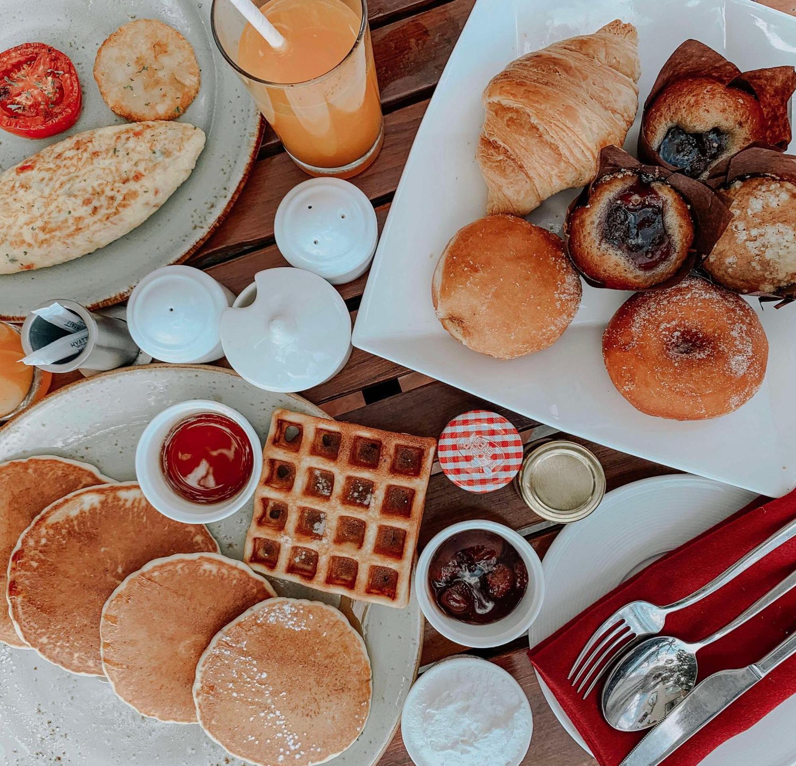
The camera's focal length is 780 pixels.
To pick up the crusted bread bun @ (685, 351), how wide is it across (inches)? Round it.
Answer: 3 in
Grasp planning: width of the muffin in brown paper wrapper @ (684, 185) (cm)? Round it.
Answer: 6 cm
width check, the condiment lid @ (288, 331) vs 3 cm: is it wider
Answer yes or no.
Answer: yes
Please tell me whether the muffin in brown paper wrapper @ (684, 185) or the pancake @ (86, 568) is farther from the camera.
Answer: the pancake
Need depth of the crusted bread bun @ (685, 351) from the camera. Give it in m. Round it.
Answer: 0.36 m
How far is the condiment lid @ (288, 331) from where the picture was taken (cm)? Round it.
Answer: 38 cm
